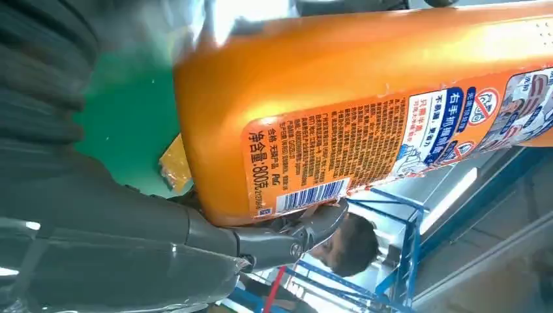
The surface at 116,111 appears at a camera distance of 376 mm.
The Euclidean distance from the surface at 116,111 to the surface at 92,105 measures 39 mm.
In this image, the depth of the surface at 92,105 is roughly 338 mm.
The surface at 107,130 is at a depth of 373 mm.
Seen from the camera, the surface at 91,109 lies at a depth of 340 mm.
